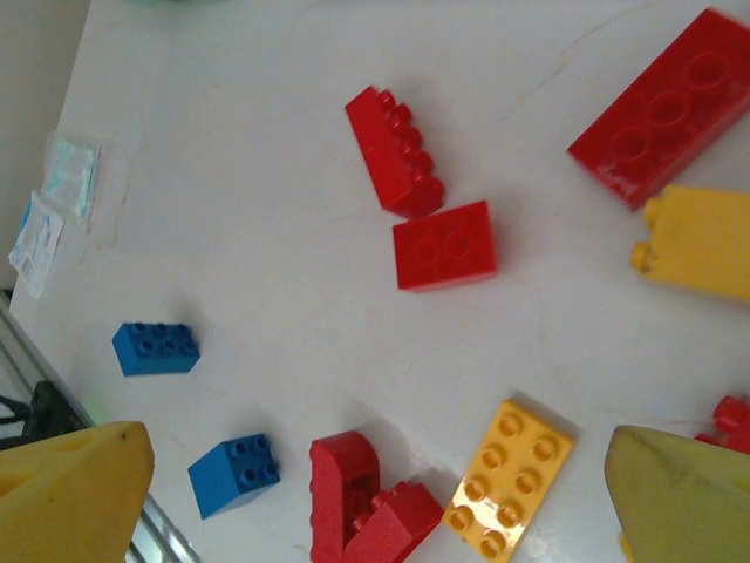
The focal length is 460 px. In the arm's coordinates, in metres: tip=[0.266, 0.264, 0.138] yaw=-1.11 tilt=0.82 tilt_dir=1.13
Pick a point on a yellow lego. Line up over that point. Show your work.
Yellow lego: pixel (522, 454)
Spot straight below the gripper: (540, 396)
Gap right in the picture ≈ -0.007 m
Gap up in the picture ≈ -0.022 m
Picture right, in the arm's axes = (cos(yaw), sin(yaw)) = (cos(-1.11), sin(-1.11)) = (0.445, -0.896)
Picture up, in the arm's axes = (-sin(yaw), cos(yaw)) = (0.896, 0.445)
Move = gap right · picture right + gap up · picture up = -0.007 · (0.445, -0.896) + (-0.022) · (0.896, 0.445) = (-0.023, -0.004) m
New position = tip + move = (0.266, 0.264) + (-0.023, -0.004) = (0.243, 0.260) m
Distance to move = √((-0.023)² + (-0.004)²) = 0.023 m
Lined up to begin with (within 0.02 m)? 0.023 ≥ 0.02, so no
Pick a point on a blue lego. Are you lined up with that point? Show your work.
Blue lego: pixel (238, 469)
Spot straight below the gripper: (540, 396)
Gap right in the picture ≈ -0.162 m
Gap up in the picture ≈ -0.048 m
Picture right, in the arm's axes = (cos(yaw), sin(yaw)) = (cos(-1.11), sin(-1.11)) = (0.445, -0.896)
Picture up, in the arm's axes = (-sin(yaw), cos(yaw)) = (0.896, 0.445)
Move = gap right · picture right + gap up · picture up = -0.162 · (0.445, -0.896) + (-0.048) · (0.896, 0.445) = (-0.115, 0.124) m
New position = tip + move = (0.266, 0.264) + (-0.115, 0.124) = (0.151, 0.388) m
Distance to move = √((-0.115)² + 0.124²) = 0.169 m
Lined up (within 0.02 m)? 0.169 ≥ 0.02, so no
